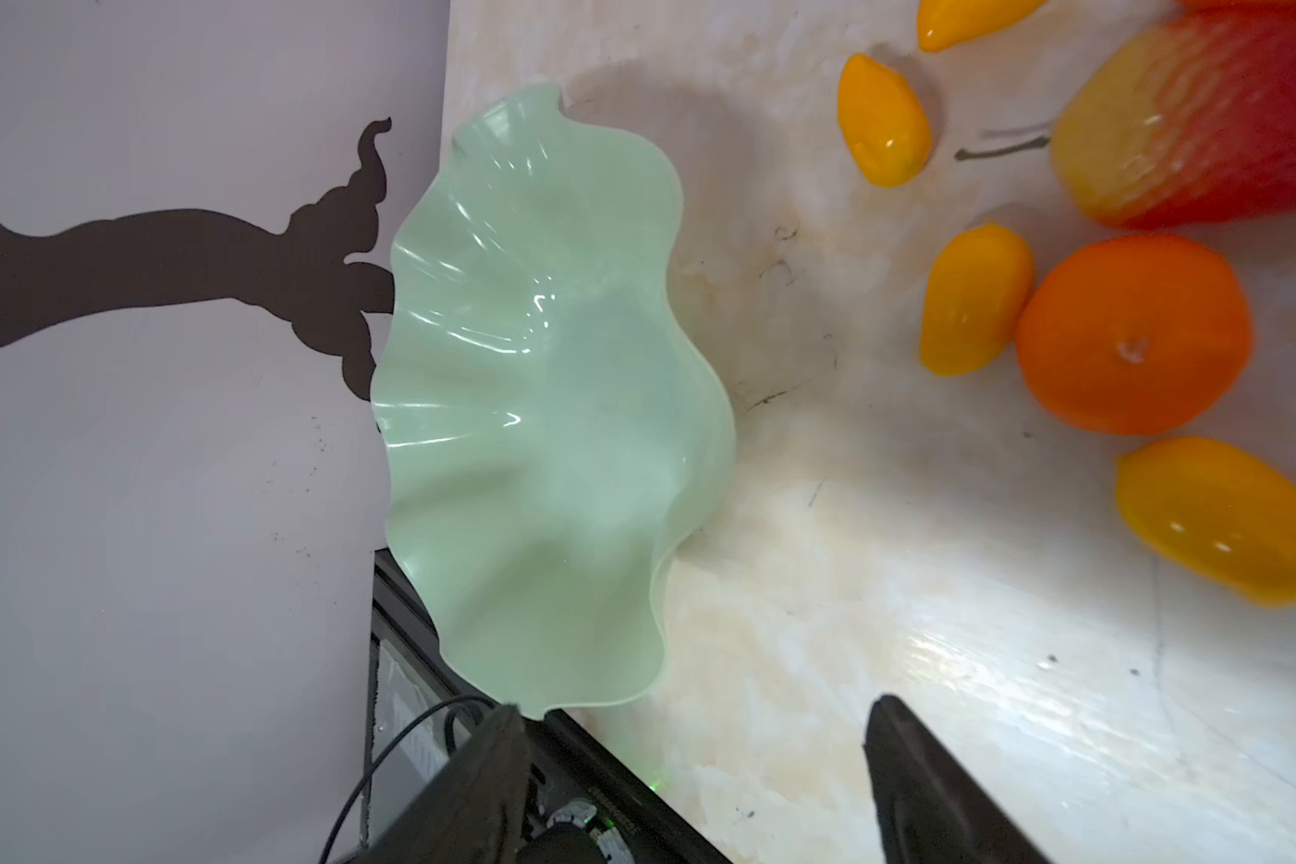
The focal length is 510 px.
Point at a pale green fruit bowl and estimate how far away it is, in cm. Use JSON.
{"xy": [539, 332], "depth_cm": 28.7}
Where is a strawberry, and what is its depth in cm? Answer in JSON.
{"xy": [1236, 119], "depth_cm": 10.0}
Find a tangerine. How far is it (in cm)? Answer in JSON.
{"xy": [1133, 332], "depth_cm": 10.9}
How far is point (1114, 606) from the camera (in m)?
0.136
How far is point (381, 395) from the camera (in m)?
0.272
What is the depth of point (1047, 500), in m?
0.145
